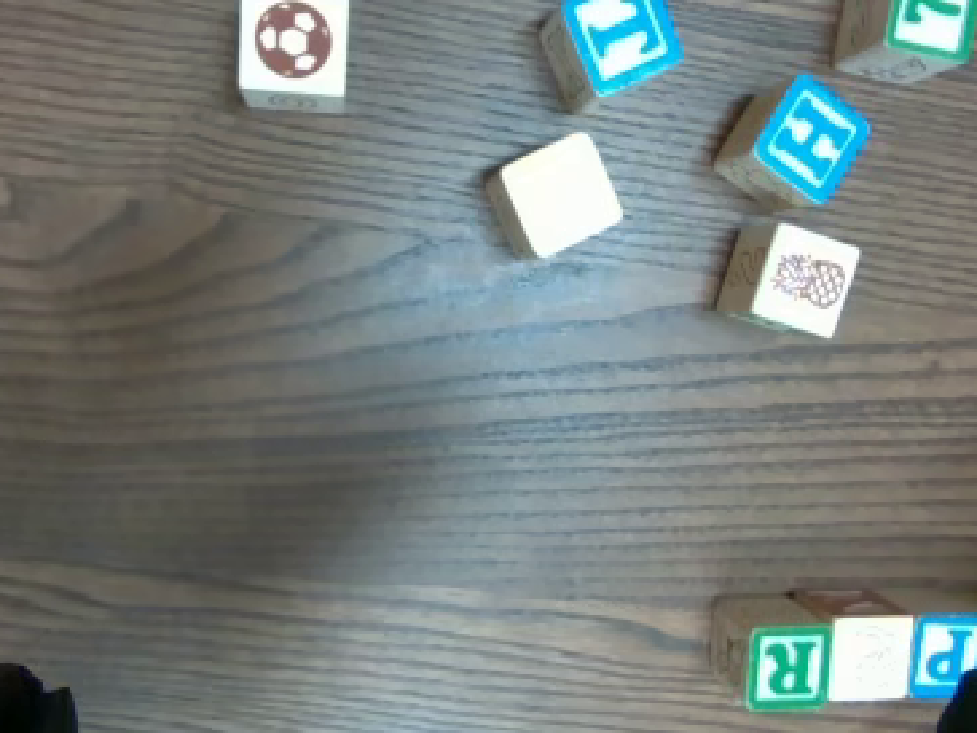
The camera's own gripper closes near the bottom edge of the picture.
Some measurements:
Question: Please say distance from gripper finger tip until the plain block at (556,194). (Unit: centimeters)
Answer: 20 centimeters

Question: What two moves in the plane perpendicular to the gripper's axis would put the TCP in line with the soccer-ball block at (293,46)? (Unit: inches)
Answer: left by 2 inches, up by 2 inches

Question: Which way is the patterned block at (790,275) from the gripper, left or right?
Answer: right

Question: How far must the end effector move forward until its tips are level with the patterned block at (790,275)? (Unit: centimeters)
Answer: 20 centimeters

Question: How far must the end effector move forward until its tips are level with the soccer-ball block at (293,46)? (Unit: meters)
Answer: 0.20 meters

